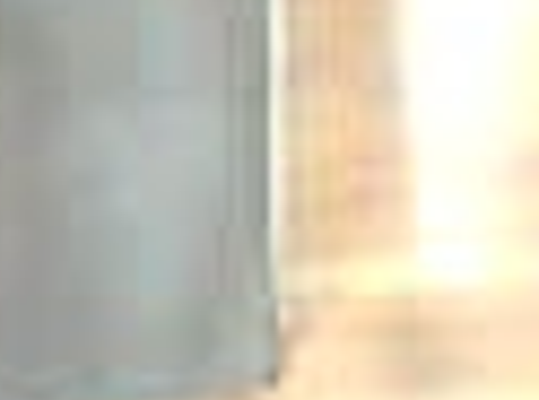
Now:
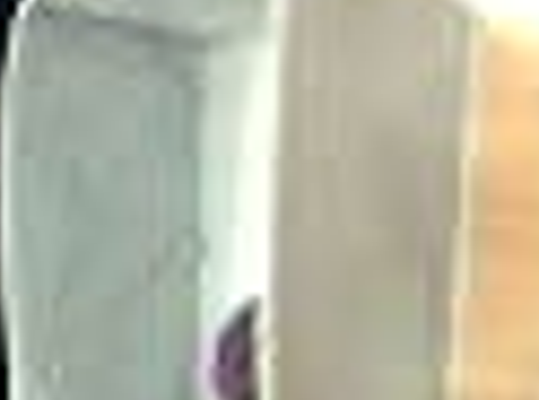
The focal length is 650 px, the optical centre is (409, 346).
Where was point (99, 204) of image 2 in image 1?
out of view
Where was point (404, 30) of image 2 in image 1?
out of view
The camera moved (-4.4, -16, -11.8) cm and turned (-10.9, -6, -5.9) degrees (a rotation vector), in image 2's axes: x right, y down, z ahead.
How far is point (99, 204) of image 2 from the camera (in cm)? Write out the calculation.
In image 1: out of view, so can't triangulate
Depth by eye: about 40.5 cm
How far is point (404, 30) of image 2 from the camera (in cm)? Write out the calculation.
In image 1: out of view, so can't triangulate
Depth by eye: about 28.5 cm
